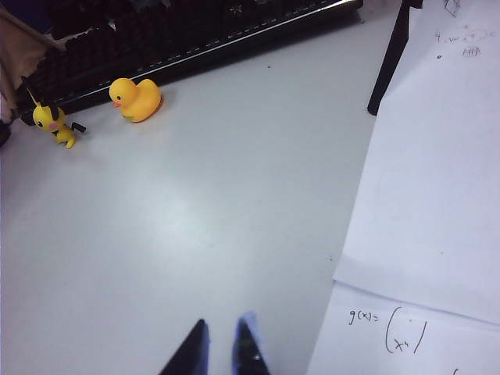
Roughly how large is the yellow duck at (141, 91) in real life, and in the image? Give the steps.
Actual size ≈ 4.5 cm
Edges: (119, 108), (154, 82)
Size in the image = √((154 − 119)² + (108 − 82)²) = 44 px
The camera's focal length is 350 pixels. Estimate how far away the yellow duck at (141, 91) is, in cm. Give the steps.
Depth = focal length × actual size ÷ size in the image = 350 × 4.5 ÷ 44 = 35.8 cm
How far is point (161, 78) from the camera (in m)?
0.408
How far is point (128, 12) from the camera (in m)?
0.540
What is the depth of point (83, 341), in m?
0.221
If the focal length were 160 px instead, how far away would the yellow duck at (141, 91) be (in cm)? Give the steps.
Depth = focal length × actual size ÷ size in the image = 160 × 4.5 ÷ 44 = 16.4 cm
